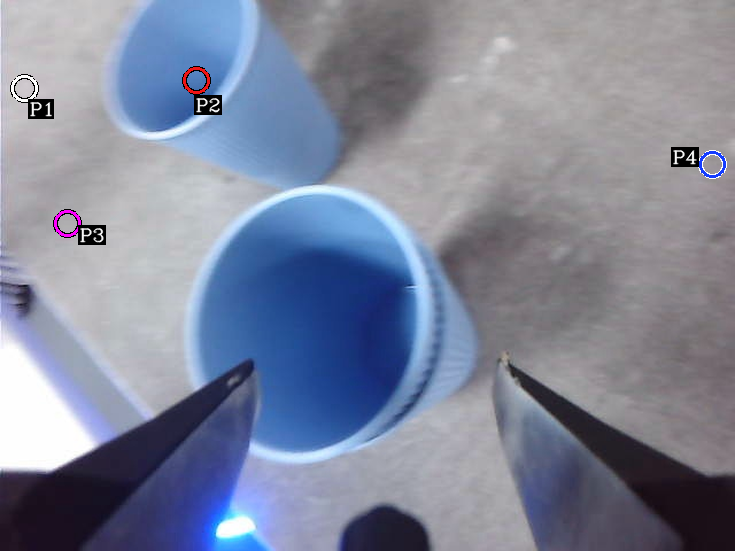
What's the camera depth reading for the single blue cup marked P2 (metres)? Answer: 0.281 m.
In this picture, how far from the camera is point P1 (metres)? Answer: 0.458 m.
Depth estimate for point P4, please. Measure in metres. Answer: 0.235 m.
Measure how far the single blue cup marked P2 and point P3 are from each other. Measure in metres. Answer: 0.195 m.
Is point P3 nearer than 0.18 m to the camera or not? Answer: No.
